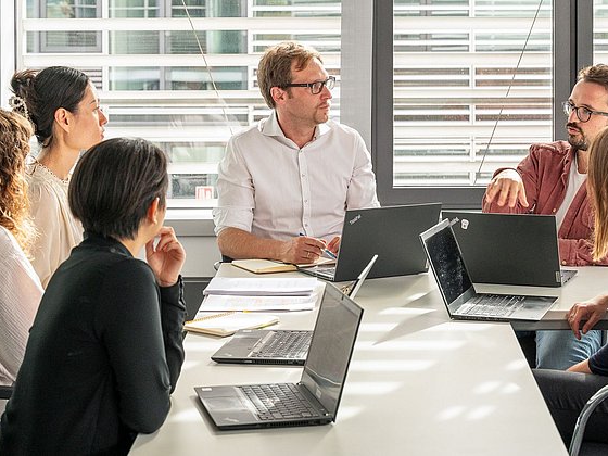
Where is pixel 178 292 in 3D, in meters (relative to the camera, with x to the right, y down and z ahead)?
(-0.26, 0.14, 2.03)

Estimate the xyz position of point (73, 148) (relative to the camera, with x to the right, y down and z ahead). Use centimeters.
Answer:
(-75, -26, 313)

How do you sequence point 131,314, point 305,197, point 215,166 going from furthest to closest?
point 215,166, point 305,197, point 131,314

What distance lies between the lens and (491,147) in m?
4.58

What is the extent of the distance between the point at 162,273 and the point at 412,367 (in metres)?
0.57

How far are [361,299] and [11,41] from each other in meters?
2.61

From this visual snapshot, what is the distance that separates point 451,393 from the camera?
1.86 meters

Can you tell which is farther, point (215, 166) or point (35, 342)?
point (215, 166)

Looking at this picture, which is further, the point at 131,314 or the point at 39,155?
the point at 39,155

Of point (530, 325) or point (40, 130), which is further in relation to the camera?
point (40, 130)

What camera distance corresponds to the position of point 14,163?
2.28 m

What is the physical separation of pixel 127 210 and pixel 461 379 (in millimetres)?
754

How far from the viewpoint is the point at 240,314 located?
2608mm

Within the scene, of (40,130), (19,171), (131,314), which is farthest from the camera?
(40,130)

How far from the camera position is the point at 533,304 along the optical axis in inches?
108

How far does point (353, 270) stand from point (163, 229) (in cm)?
101

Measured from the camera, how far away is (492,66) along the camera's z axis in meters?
4.54

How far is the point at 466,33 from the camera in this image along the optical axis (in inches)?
179

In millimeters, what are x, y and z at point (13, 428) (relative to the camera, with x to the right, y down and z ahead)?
(-515, 356, 1714)

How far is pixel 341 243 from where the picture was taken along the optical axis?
291 cm

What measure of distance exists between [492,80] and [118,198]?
10.2 ft

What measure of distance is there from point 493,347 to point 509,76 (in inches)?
102

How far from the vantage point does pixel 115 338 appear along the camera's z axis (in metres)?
1.64
